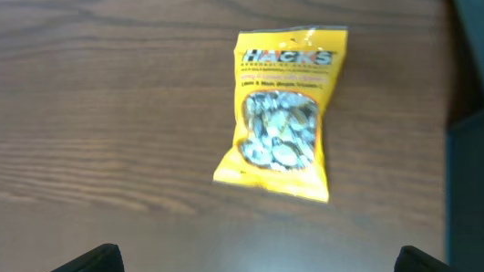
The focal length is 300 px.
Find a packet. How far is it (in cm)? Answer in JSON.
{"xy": [288, 59], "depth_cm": 29.3}
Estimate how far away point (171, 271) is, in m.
0.318
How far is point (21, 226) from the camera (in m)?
0.367
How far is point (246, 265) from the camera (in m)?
0.301
